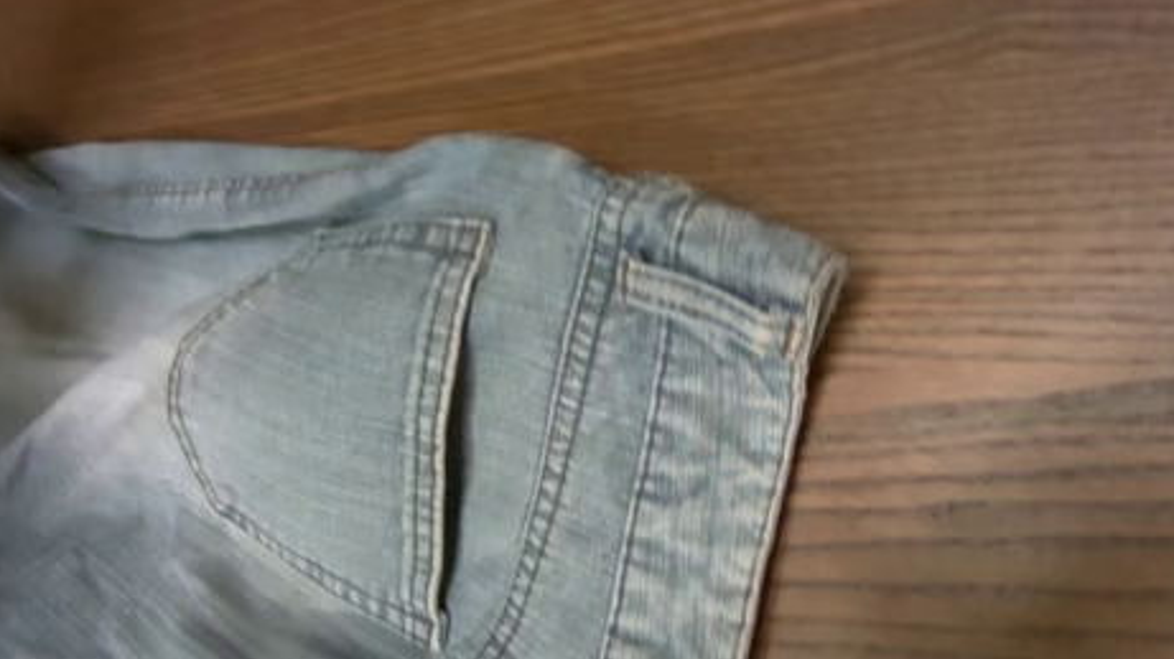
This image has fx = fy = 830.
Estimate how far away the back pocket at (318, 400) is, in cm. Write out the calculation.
True size ≈ 12.3 cm
Edges: (297, 568), (340, 230)
Size in the image = √((340 - 297)² + (568 - 230)²) = 341 px
Depth = focal length · true size / size in the image = 830 · 12.3 / 341 = 29.9 cm
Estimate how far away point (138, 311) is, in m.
0.34
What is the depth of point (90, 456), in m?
0.35
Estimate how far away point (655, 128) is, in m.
0.25
